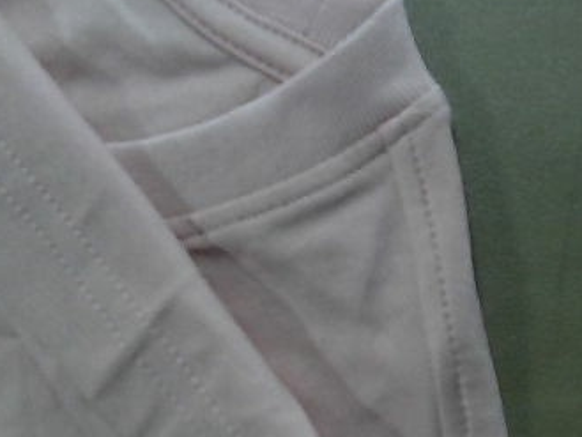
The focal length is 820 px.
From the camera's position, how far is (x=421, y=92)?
0.503 ft

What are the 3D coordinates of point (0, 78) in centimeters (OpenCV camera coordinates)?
(-5.6, -2.7, 16.5)

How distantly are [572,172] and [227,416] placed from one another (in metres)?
0.078

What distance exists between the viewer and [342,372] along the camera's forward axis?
15.1 centimetres

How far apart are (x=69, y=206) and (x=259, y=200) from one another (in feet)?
0.120

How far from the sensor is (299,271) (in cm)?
15.4

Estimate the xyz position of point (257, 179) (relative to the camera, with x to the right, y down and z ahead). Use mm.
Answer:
(-6, -7, 157)

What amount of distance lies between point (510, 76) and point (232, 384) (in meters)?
0.077

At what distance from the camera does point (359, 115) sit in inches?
6.09

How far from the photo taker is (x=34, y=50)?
6.60 inches

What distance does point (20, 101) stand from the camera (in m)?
0.164

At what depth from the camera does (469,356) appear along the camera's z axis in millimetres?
148

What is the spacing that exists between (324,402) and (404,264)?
0.030 meters

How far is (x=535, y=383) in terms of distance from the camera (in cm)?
14.6

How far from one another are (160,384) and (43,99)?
5.9 centimetres

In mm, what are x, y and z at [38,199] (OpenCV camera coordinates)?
(-49, -4, 162)

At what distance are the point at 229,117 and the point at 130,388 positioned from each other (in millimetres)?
55

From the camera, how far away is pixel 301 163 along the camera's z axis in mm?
156
